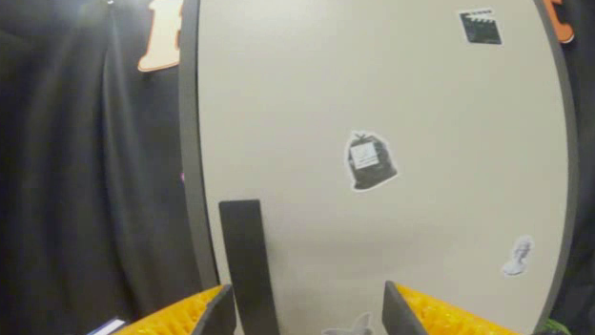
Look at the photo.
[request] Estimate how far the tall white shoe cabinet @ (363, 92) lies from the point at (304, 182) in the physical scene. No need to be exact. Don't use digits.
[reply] Ninety millimetres.
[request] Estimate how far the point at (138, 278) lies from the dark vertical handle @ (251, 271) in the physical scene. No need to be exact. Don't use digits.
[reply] Seven hundred forty-five millimetres.
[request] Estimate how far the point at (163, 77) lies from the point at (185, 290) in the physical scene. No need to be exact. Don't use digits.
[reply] Six hundred eighty millimetres.
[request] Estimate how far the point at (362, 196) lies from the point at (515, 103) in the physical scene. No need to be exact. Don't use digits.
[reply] One hundred sixty-six millimetres.
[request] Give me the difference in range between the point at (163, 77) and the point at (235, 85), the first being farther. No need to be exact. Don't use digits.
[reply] Five hundred fifty-seven millimetres.
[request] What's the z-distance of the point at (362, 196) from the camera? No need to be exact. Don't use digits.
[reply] Two hundred thirty millimetres.
